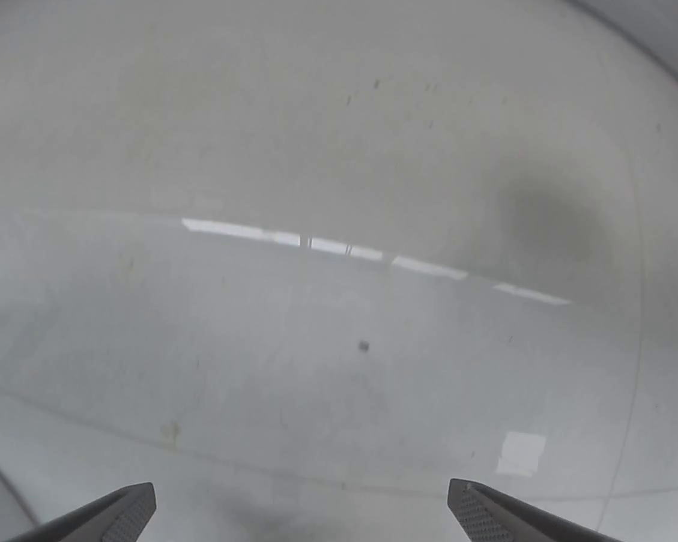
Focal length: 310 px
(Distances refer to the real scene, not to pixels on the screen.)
> Straight-line distance, the spot at (527, 199) to the spot at (550, 230)?
2 centimetres
> The spot at (527, 199) or the spot at (87, 401): which one is nearer the camera?
The spot at (87, 401)
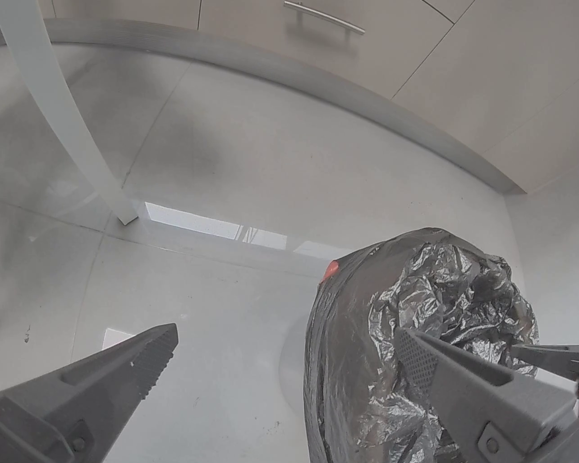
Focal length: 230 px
> Straight-line distance, the spot at (344, 155) to the spot at (85, 144)?
49 centimetres
> The spot at (308, 59) or the spot at (85, 144): which one is nearer the camera?
The spot at (85, 144)
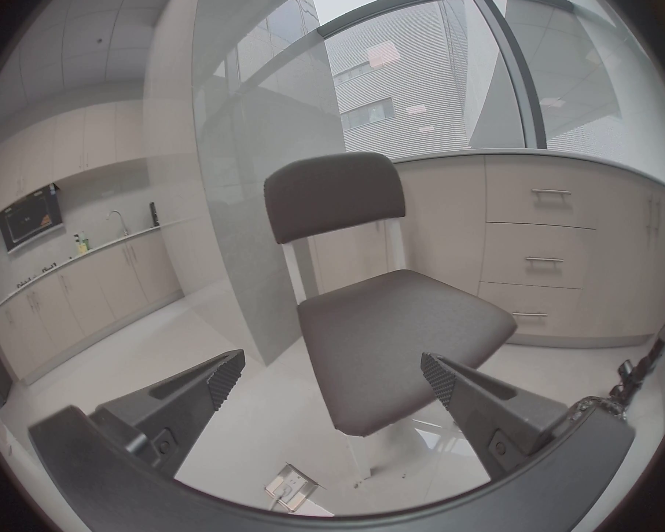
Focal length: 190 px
> Straight-line distance, the spot at (296, 213) to the spot at (337, 109)?
110 centimetres
> The spot at (186, 355) or the spot at (296, 213): which one is nearer the camera?
The spot at (296, 213)
